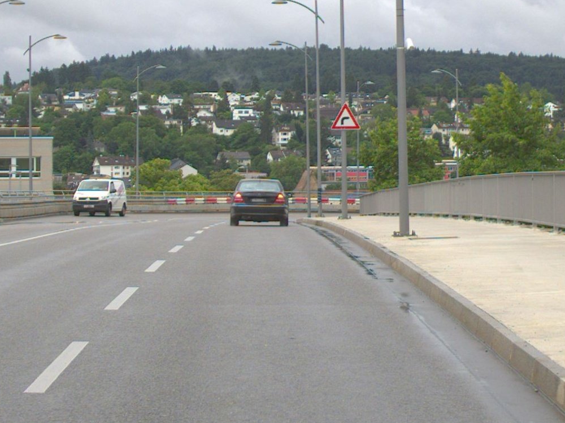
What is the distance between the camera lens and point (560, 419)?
36.7 ft

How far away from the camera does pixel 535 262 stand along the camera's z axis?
22.1m

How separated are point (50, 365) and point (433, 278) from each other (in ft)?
27.8

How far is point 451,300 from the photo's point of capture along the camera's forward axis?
1884 centimetres

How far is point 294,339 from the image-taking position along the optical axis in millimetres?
15422

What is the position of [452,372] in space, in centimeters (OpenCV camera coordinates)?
(118, 111, 1341)

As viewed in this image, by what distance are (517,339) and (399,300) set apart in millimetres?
5137

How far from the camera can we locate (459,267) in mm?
21468

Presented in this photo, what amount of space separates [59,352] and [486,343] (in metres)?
3.50

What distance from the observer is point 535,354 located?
1301 centimetres

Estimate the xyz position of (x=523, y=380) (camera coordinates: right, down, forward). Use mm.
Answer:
(1620, 1130, 13038)

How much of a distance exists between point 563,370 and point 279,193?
140ft

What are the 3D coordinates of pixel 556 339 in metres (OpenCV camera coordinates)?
(1.97, 0.92, 13.97)

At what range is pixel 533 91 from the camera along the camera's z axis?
78.6 meters

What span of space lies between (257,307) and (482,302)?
2.23 meters

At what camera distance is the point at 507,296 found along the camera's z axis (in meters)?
17.6

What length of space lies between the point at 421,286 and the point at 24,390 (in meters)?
9.23

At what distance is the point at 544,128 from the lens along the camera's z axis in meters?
77.6
